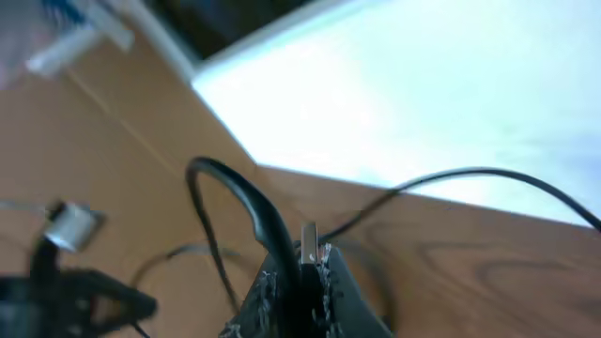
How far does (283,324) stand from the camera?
61mm

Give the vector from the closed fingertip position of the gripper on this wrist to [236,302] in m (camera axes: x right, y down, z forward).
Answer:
(-0.129, 0.249, 0.543)

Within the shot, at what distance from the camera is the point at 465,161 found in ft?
1.44

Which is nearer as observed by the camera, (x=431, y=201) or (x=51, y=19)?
(x=431, y=201)

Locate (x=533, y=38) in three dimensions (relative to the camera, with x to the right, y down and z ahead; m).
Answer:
(0.215, -0.118, 0.274)

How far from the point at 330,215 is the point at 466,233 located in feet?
0.93

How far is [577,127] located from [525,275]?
0.630 feet

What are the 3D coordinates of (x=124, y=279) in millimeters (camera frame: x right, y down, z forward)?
(-512, 330, 893)

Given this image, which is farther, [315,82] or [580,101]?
[315,82]

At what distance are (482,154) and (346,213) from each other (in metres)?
0.30

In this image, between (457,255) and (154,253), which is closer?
(457,255)

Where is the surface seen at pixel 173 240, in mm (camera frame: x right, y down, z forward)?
(-394, 232, 963)

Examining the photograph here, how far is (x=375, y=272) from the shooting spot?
50.6cm

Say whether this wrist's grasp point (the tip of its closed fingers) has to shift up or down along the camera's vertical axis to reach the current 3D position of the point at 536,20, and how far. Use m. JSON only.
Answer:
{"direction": "up", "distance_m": 0.164}

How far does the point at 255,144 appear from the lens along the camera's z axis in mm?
969

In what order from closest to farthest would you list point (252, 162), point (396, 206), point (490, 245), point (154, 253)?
point (490, 245)
point (396, 206)
point (154, 253)
point (252, 162)

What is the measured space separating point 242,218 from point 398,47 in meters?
0.65

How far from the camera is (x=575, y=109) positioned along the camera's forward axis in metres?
0.29

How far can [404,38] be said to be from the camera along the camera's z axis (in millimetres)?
361

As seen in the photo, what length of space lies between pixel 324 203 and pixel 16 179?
2.446ft

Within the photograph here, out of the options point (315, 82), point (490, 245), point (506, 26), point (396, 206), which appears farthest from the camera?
point (396, 206)

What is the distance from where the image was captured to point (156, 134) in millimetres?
901

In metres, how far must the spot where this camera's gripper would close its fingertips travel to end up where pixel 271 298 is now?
0.03

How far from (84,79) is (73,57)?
56 millimetres

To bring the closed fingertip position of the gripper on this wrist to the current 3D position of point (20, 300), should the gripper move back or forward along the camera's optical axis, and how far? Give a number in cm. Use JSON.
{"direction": "forward", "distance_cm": 14.8}

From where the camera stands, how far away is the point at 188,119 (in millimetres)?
950

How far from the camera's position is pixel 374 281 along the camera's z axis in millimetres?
495
